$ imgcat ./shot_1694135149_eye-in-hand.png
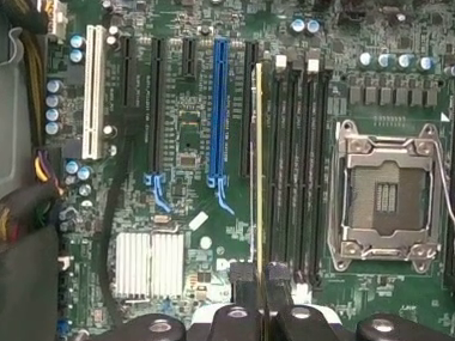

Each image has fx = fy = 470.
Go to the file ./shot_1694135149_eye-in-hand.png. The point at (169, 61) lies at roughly 31 centimeters from the camera.
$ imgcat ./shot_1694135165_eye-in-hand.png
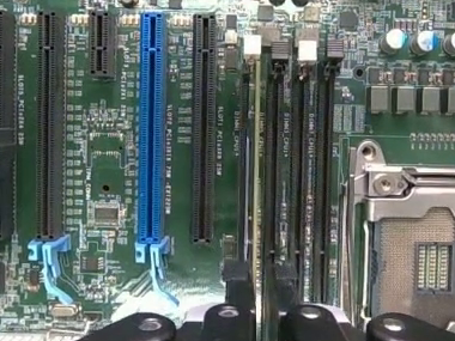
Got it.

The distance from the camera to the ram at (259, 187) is 19 centimeters.
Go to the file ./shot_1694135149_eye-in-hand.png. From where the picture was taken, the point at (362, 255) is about 32 centimeters away.
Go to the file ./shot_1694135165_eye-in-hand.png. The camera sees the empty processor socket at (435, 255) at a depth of 19 centimeters.
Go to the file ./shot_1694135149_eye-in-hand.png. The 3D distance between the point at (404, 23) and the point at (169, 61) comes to 16 centimeters.
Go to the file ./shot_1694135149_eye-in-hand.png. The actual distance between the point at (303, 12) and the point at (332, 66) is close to 5 centimeters.
